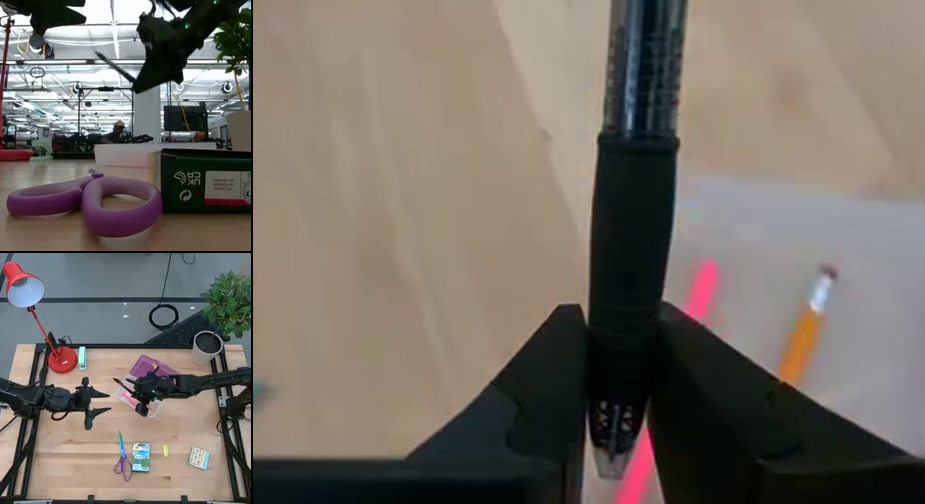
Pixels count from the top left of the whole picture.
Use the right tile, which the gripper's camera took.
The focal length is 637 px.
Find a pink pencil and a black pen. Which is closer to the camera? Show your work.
Pink pencil: pixel (702, 291), depth ≈ 24.8 cm
Black pen: pixel (634, 79), depth ≈ 8.4 cm
Compare the depths: 8.4 < 24.8
Closer to the camera: black pen
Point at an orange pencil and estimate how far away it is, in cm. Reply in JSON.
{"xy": [804, 330], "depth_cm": 23.9}
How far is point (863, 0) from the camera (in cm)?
30.7
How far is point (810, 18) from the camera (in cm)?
30.5
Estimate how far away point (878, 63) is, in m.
0.291
